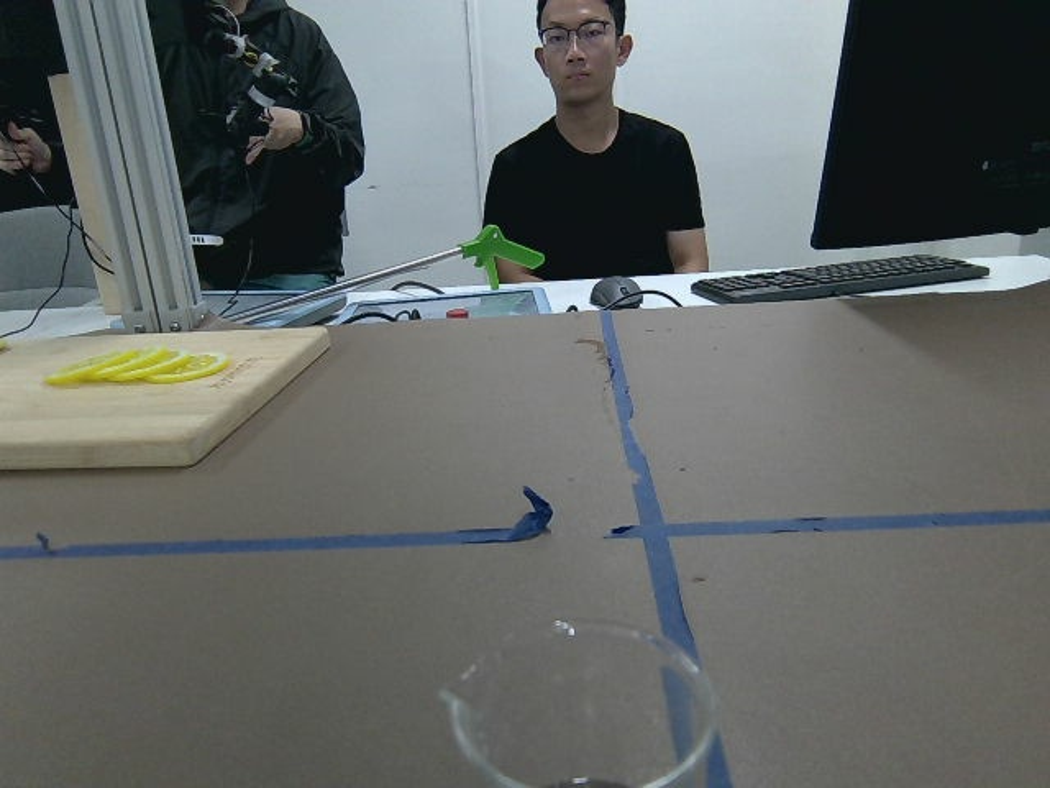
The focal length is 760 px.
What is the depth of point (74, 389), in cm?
49.9
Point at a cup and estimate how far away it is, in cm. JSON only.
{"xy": [596, 705], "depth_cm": 22.6}
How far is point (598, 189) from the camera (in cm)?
163.9
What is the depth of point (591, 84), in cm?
155.7
